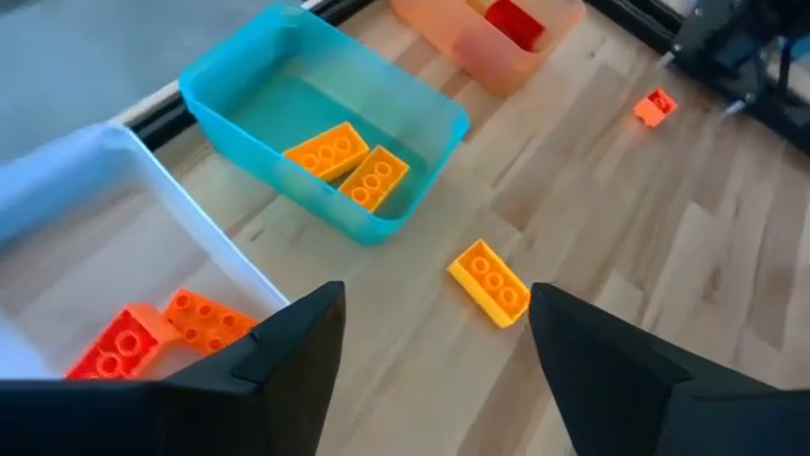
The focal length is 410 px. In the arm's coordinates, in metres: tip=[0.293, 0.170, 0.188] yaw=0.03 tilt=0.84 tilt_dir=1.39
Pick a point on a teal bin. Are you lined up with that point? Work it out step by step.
Teal bin: pixel (260, 89)
Going straight down, the gripper lands at: (357, 387)
Gap right in the image ≈ -0.102 m
Gap up in the image ≈ 0.247 m
Image right, in the arm's axes = (cos(yaw), sin(yaw)) = (cos(0.03), sin(0.03)) = (1.000, 0.030)
Image up, in the arm's axes = (-sin(yaw), cos(yaw)) = (-0.030, 1.000)
Move = gap right × image right + gap up × image up = -0.102 × (1.000, 0.030) + 0.247 × (-0.030, 1.000) = (-0.109, 0.244) m
Goal = tip + move = (0.293, 0.170) + (-0.109, 0.244) = (0.184, 0.414) m
Distance to move = √((-0.109)² + 0.244²) = 0.267 m
Lined up (within 0.02 m)? 0.267 ≥ 0.02, so no
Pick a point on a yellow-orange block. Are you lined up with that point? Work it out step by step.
Yellow-orange block: pixel (490, 281)
Going straight down, the gripper lands at: (357, 387)
Gap right in the image ≈ 0.099 m
Gap up in the image ≈ 0.081 m
Image right, in the arm's axes = (cos(yaw), sin(yaw)) = (cos(0.03), sin(0.03)) = (1.000, 0.030)
Image up, in the arm's axes = (-sin(yaw), cos(yaw)) = (-0.030, 1.000)
Move = gap right × image right + gap up × image up = 0.099 × (1.000, 0.030) + 0.081 × (-0.030, 1.000) = (0.097, 0.084) m
Goal = tip + move = (0.293, 0.170) + (0.097, 0.084) = (0.390, 0.254) m
Distance to move = √(0.097² + 0.084²) = 0.128 m
Lined up (within 0.02 m)? 0.128 ≥ 0.02, so no
